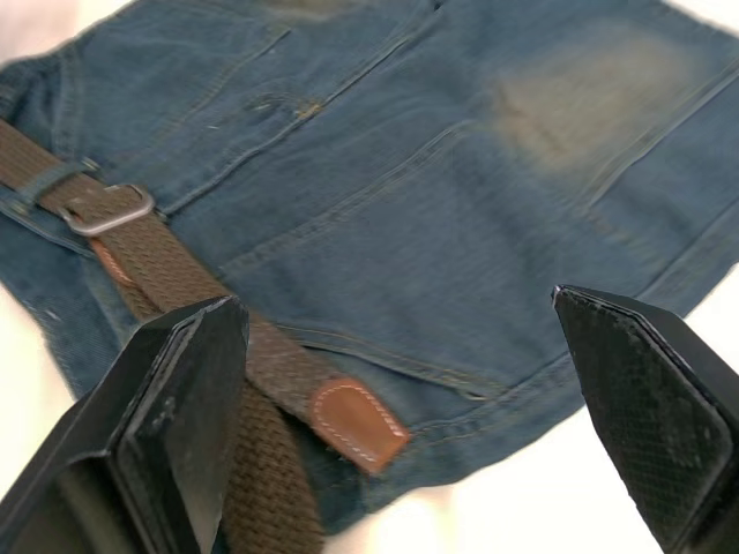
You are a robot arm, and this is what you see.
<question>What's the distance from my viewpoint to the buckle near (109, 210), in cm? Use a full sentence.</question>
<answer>Relative to the camera, the buckle near (109, 210) sits at a depth of 24.1 cm.</answer>
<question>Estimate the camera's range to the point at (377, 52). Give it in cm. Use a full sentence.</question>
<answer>Measured from the camera, the point at (377, 52) is 35.6 cm away.</answer>
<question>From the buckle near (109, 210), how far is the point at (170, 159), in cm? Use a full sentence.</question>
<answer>A straight line from the buckle near (109, 210) to the point at (170, 159) would be 6.7 cm long.</answer>
